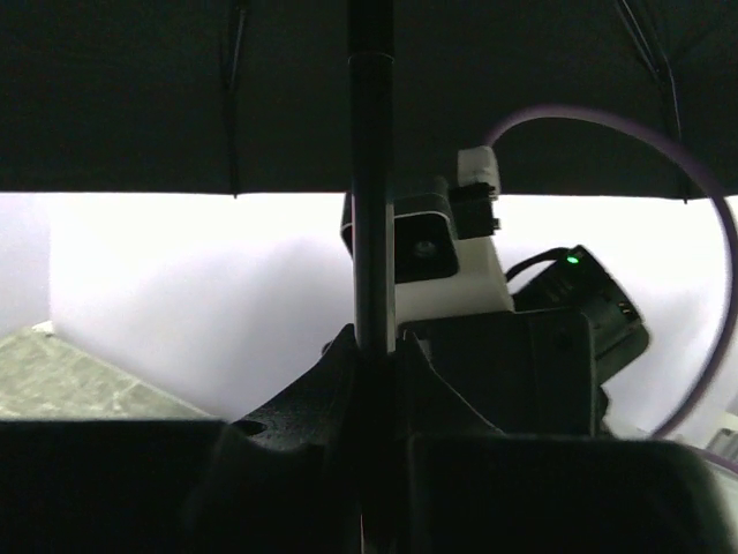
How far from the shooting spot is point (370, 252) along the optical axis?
0.109 meters

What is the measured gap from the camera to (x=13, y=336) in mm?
812

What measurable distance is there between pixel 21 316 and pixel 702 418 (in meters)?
1.006

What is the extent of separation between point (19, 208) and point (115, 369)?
27.4 centimetres

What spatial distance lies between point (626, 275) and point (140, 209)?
2.174ft

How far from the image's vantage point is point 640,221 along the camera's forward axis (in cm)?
55.4

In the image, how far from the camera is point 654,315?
0.572m

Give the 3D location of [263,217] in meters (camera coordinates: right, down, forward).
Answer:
(-0.139, -0.079, 0.674)

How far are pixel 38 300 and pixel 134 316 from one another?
6.95 inches

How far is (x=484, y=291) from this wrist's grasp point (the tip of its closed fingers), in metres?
0.076

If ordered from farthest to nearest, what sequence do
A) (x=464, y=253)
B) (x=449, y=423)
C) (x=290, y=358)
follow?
1. (x=290, y=358)
2. (x=464, y=253)
3. (x=449, y=423)

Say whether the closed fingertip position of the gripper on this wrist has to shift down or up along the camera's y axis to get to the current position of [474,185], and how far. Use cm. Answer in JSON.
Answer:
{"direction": "up", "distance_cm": 5.5}

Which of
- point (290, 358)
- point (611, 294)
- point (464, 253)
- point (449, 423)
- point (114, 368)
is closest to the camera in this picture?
point (449, 423)

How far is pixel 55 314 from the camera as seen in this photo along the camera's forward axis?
2.823 ft

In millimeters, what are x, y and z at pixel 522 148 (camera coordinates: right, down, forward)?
(77, -65, 245)

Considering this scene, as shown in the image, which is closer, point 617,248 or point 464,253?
point 464,253

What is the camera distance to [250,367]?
76.0cm

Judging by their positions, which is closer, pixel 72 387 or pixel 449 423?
pixel 449 423

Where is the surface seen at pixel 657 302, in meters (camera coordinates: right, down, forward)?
(0.345, 0.031, 0.568)

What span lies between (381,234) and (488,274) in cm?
11.0

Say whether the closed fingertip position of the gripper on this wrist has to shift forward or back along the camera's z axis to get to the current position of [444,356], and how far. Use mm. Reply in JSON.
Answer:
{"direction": "forward", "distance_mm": 48}

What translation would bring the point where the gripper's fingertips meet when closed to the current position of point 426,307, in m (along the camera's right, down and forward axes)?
(0.020, -0.005, 0.067)

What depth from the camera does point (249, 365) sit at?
760mm

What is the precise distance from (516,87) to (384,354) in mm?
164

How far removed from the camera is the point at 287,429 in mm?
76

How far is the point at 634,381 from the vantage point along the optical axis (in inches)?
23.64
